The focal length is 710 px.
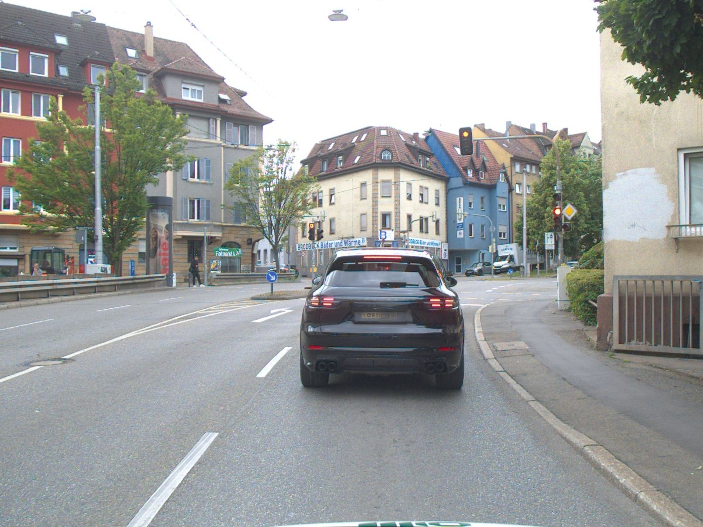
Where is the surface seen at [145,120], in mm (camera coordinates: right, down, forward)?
(-9539, -6303, 33274)

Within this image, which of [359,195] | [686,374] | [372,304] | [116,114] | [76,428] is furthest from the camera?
[359,195]

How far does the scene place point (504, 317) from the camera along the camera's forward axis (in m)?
16.7

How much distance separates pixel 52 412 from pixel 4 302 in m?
17.6

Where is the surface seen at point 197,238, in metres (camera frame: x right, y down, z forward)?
(-12.92, -2.03, 59.95)

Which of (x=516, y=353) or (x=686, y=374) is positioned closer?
(x=686, y=374)

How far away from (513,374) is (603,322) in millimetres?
2288

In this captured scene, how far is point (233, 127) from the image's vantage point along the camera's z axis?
2454 inches

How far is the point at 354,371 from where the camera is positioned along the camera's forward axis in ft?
25.8

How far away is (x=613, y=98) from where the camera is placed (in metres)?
11.1

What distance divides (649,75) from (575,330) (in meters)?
7.37

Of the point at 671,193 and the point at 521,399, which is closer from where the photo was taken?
the point at 521,399

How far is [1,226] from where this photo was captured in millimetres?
50554

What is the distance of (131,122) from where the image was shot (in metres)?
32.6

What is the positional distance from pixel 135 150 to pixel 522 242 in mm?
48124

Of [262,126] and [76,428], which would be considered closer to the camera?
[76,428]

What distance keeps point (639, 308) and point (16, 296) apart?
2003 cm

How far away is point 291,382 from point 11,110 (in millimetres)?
49941

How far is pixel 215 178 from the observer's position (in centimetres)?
6026

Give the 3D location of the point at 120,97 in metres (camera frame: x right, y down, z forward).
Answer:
(-11.24, -7.69, 34.94)

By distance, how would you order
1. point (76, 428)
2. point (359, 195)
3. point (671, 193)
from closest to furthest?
point (76, 428), point (671, 193), point (359, 195)

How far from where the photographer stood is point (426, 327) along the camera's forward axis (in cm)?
794

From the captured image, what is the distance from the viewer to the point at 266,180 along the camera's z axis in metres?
54.5
